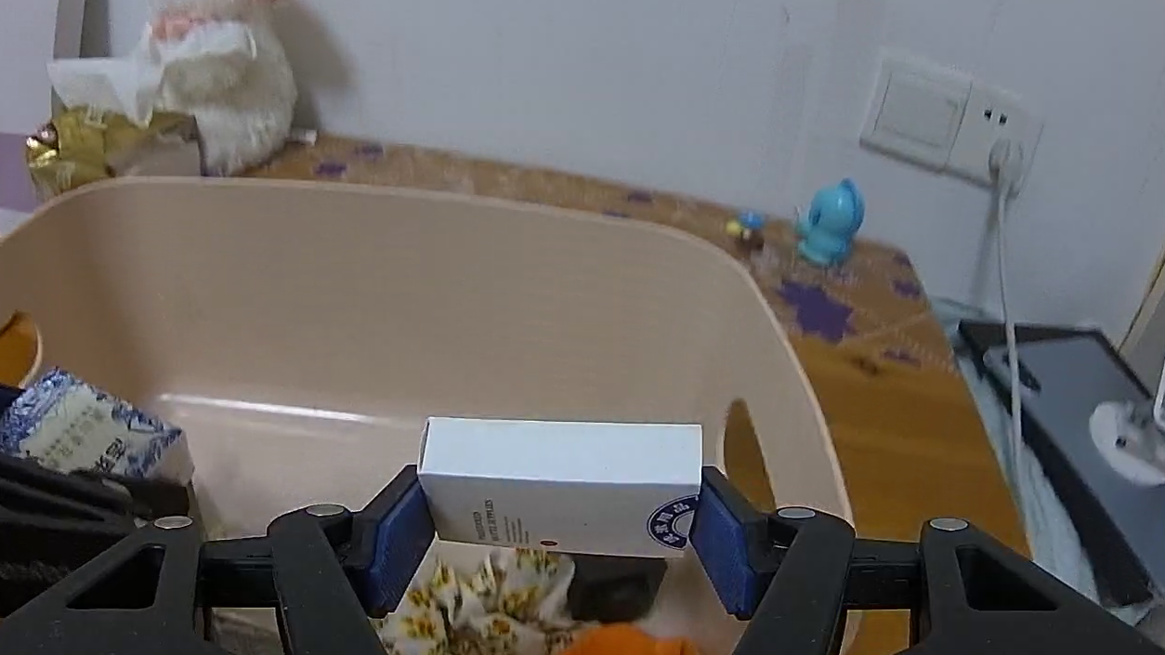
Operator: How long is the white box in reality?
Robot: Approximately 0.052 metres
